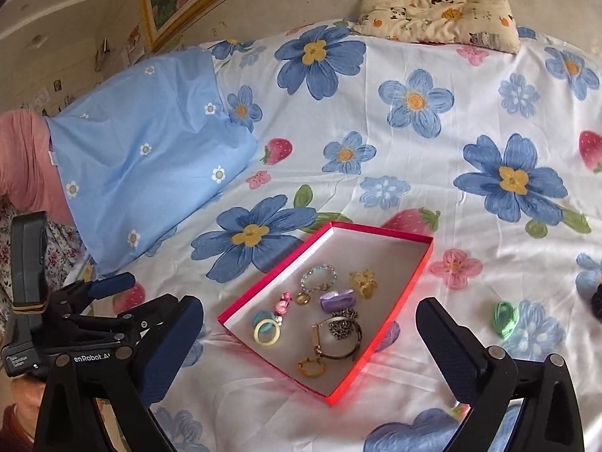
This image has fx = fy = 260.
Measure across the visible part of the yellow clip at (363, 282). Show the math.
Real size ≈ 4.2 cm
Edge pixels: (360, 271), (369, 299)
Size in the image = sqrt((369 - 360)^2 + (299 - 271)^2) = 29 px
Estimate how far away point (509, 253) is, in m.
0.305
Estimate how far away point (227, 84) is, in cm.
78.6
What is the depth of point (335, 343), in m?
0.289
